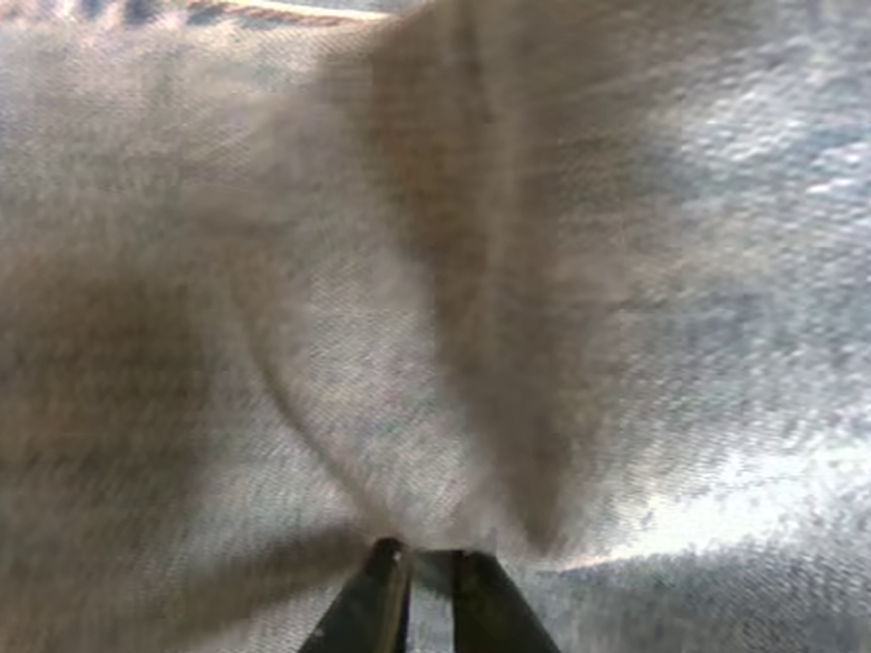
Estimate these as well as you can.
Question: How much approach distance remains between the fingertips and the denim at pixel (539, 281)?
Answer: 1.4 inches

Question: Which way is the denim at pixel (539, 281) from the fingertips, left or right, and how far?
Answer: Right by 0.8 inches

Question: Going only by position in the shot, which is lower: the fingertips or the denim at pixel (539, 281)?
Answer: The fingertips

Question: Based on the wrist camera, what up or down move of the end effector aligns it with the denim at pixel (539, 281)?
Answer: Up by 1.3 inches

